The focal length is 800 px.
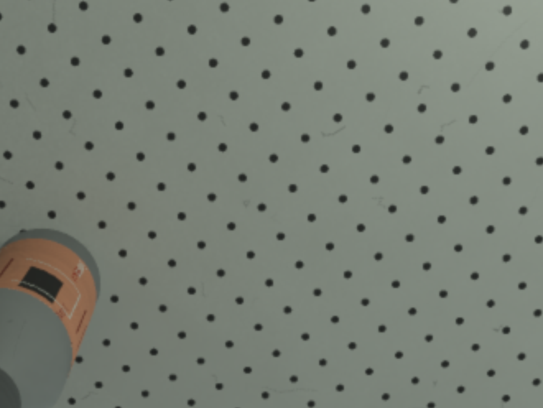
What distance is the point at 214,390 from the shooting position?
374 mm

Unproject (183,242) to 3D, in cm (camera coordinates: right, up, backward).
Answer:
(-3.9, -1.7, -35.4)

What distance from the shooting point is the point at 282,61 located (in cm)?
33.7

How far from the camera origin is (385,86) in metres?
0.342

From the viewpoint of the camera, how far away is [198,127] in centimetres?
34.2

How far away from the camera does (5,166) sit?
34.1cm

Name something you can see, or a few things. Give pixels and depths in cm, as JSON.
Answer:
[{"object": "bottle", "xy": [7, 344], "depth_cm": 25.5}]

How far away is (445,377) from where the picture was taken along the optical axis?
0.380 m

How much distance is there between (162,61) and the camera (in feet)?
1.095

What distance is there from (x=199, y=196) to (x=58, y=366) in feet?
0.355

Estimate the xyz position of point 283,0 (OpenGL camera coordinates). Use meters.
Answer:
(0.005, 0.082, -0.331)

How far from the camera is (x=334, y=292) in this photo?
0.365 m
